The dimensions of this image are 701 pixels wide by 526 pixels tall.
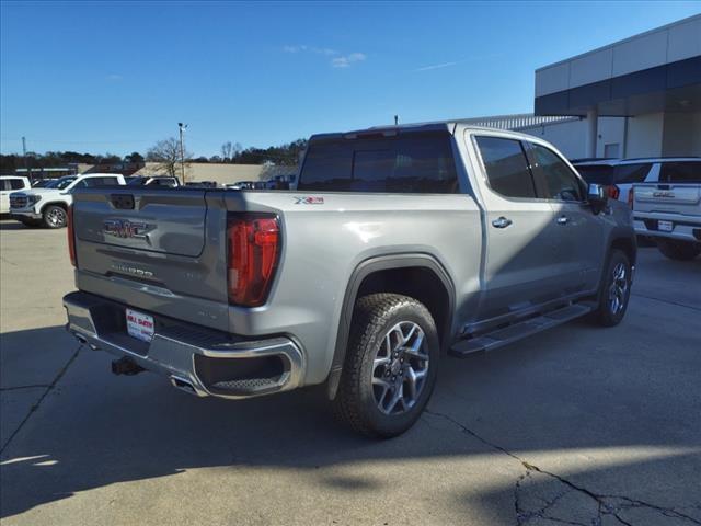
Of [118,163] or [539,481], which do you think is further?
[118,163]

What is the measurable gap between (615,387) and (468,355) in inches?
55.2

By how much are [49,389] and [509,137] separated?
162 inches

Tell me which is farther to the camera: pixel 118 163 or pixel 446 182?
pixel 118 163

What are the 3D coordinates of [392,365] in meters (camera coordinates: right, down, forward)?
(0.26, 0.63, 3.56)

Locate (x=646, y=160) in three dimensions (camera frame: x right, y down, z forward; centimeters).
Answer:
(607, -210, 1191)

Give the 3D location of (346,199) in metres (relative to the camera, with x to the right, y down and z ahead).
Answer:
(-0.02, -0.35, 3.21)

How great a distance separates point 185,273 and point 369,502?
1.51 meters

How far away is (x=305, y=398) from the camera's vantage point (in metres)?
4.32

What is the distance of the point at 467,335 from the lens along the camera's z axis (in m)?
4.22

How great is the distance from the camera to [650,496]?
296cm

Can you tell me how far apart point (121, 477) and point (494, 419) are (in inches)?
93.1

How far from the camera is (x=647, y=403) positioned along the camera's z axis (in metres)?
4.16

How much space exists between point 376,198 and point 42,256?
1106 centimetres

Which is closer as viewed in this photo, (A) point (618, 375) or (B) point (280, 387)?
(B) point (280, 387)

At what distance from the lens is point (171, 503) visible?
9.80ft

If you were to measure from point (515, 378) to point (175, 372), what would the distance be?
9.36 ft

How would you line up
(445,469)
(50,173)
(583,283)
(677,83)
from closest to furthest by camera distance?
(445,469)
(583,283)
(677,83)
(50,173)

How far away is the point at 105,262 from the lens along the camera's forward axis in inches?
142

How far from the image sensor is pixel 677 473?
3182 millimetres

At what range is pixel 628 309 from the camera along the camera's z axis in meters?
7.05

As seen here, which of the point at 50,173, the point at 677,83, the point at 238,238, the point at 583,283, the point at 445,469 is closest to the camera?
the point at 238,238

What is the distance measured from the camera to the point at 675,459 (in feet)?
10.9
